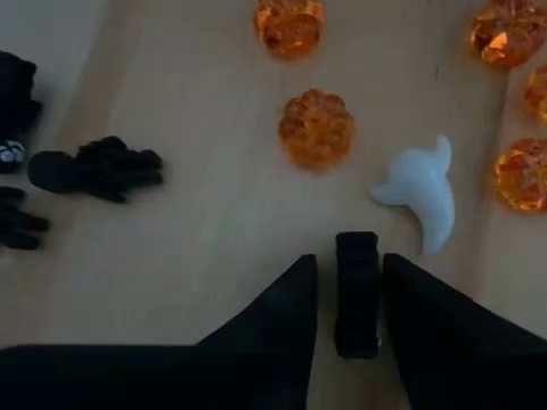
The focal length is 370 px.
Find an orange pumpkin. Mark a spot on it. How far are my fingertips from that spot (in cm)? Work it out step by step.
Where the fingertips would meet: pixel (346, 269), depth ≈ 10.9 cm
Orange pumpkin: pixel (317, 125), depth ≈ 11.3 cm
Ahead = object depth - fingertip depth = 11.3 - 10.9 = 0.4 cm
Right of the fingertips ≈ -0.9 cm
Down from the fingertips ≈ -4.3 cm
Distance = √(ahead² + right² + down²) = √(0.4² + (-0.9)² + (-4.3)²) = 4.4 cm
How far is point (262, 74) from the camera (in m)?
0.121
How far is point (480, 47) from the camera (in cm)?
12.1
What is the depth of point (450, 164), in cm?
11.8
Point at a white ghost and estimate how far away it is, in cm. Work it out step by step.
Position in the image: (423, 195)
Edges: (398, 155), (454, 216)
Size in the image = √((454 - 398)² + (216 - 155)²) = 83 px
Physical size ≈ 2.5 cm
Distance = focal length × physical size / size in the image = 370 × 2.5 / 83 = 11.1 cm
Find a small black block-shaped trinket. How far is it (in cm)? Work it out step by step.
Position in the image: (357, 293)
Edges: (357, 358), (358, 231)
Size in the image = √((358 - 357)² + (358 - 231)²) = 127 px
Physical size ≈ 3.4 cm
Distance = focal length × physical size / size in the image = 370 × 3.4 / 127 = 9.9 cm
